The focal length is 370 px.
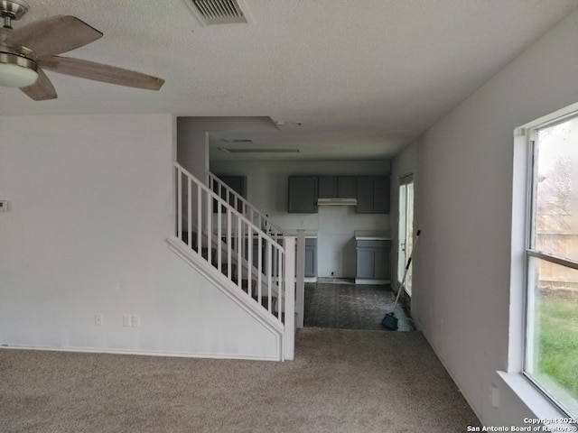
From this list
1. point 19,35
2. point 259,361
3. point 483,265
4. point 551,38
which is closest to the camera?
point 19,35

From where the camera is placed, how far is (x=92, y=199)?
372 centimetres

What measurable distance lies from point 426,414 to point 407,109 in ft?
8.11

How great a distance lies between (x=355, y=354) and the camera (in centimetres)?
364

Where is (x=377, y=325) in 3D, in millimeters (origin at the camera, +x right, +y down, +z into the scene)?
(1120, 1370, 4609)

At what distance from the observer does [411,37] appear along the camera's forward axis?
73.0 inches

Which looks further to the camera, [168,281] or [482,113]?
[168,281]

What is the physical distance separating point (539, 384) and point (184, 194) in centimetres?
381

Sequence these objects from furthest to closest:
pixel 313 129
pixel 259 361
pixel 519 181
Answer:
pixel 313 129, pixel 259 361, pixel 519 181

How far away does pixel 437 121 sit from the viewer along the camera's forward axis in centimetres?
372

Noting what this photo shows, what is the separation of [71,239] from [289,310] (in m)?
2.35

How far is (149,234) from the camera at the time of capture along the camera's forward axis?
3.67m

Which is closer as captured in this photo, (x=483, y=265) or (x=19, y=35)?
(x=19, y=35)

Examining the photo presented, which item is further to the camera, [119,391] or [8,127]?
[8,127]

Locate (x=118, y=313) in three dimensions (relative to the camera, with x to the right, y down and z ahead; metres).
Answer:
(-1.74, 0.99, 3.73)

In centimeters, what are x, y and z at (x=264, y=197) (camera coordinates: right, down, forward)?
(-52, -41, 771)

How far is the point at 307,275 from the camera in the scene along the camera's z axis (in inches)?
286

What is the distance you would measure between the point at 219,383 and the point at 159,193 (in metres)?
1.88

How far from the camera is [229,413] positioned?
2617mm

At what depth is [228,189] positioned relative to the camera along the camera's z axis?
15.9ft

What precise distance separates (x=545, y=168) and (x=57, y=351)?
4.48 m

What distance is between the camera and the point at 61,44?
5.04ft

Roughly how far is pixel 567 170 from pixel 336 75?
1419mm
